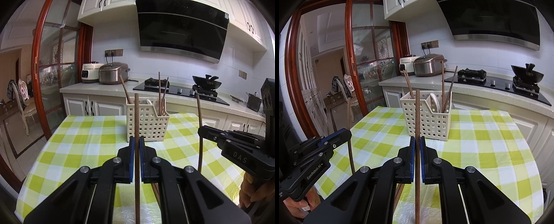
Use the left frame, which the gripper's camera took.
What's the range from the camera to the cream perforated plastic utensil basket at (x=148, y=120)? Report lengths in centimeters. Approximately 34.2 centimeters.
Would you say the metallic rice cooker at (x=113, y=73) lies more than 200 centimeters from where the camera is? No
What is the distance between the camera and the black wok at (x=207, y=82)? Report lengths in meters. Estimated at 0.706 meters.
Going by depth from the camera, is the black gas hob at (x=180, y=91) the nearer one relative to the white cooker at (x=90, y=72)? Yes
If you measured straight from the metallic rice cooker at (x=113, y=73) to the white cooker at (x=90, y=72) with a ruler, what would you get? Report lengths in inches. Roughly 12.2 inches.
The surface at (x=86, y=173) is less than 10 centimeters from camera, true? Yes
